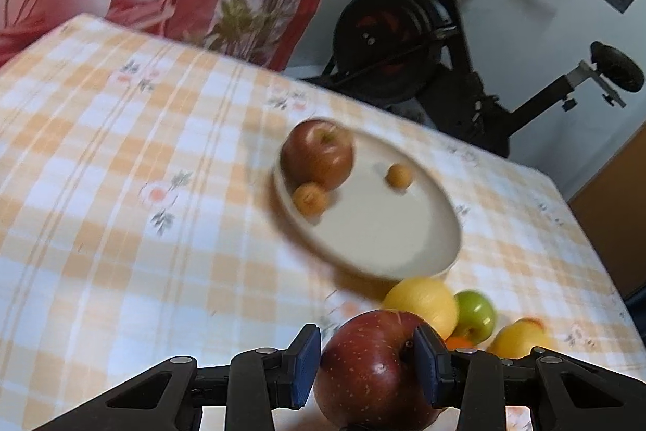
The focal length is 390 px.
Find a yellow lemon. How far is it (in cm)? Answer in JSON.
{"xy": [423, 297], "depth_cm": 27.4}
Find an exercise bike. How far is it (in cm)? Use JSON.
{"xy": [391, 36], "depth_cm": 130.6}
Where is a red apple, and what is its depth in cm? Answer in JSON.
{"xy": [365, 381], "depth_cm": 13.8}
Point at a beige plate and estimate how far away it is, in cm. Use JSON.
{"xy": [377, 231], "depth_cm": 36.6}
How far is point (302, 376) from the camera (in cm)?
11.0
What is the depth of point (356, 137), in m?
0.419
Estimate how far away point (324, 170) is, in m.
0.325
